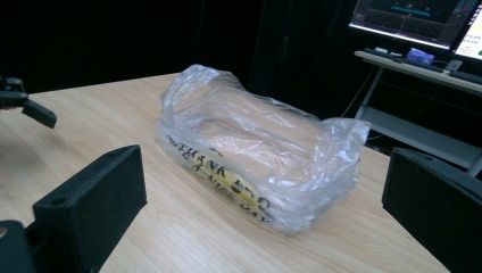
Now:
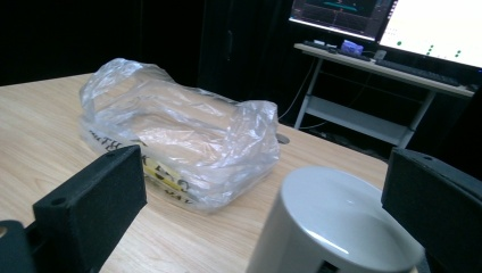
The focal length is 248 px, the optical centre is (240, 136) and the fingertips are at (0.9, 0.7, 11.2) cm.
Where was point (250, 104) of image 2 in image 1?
[339, 121]
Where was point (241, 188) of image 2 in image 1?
[323, 212]
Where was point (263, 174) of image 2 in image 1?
[342, 198]
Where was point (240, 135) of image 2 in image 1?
[330, 157]
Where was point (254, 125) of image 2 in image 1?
[344, 146]
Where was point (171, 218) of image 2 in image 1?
[247, 237]
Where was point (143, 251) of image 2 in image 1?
[223, 270]
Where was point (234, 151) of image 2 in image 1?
[325, 174]
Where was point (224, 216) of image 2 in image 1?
[302, 240]
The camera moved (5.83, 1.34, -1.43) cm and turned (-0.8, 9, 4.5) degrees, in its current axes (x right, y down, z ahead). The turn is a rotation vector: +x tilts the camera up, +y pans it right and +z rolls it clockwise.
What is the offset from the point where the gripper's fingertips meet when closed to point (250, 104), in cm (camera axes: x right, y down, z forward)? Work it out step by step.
Same point in image 1: (339, 121)
Lens distortion: small
Without the rotation = (339, 121) rotated by (0.8, -9, -4.5) degrees = (295, 112)
Disparity in x = 295 − 250 = 45 px
Pixels from centre = 295 − 240 = 55 px
Depth = (focal length × move right − pixels from centre × move ahead) / disparity = (248 × 5.83 − 55 × (-1.43)) / 45 = (1445.84 − (-78.65)) / 45 = 1524.49 / 45 = 33.9 cm
Right of the camera = (x − centre x) × depth / focal length = (250 − 240) × 33.9 / 248 = 1.4 cm
Down from the camera = (y − centre y) × depth / focal length = (104 − 136) × 33.9 / 248 = -4.4 cm
From the fingertips = (right, down, depth) − fingertips = (1.4, -4.4, 33.9) − (0.9, 0.7, 11.2) = (0.5, -5.1, 22.7) cm
Between the fingers? no
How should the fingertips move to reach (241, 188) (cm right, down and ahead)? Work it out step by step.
Same point in image 1: (323, 212)
Lens distortion: small
Without the rotation = (323, 212) rotated by (0.8, -9, -4.5) degrees = (287, 200)
Disparity in x = 287 − 241 = 46 px
Pixels from centre = 287 − 240 = 47 px
Depth = (focal length × move right − pixels from centre × move ahead) / disparity = (248 × 5.83 − 47 × (-1.43)) / 46 = (1445.84 − (-67.21)) / 46 = 1513.05 / 46 = 32.9 cm
Right of the camera = (x − centre x) × depth / focal length = (241 − 240) × 32.9 / 248 = 0.1 cm
Down from the camera = (y − centre y) × depth / focal length = (188 − 136) × 32.9 / 248 = 6.9 cm
From the fingertips = (right, down, depth) − fingertips = (0.1, 6.9, 32.9) − (0.9, 0.7, 11.2) = (-0.8, 6.2, 21.7) cm
Between the fingers? no
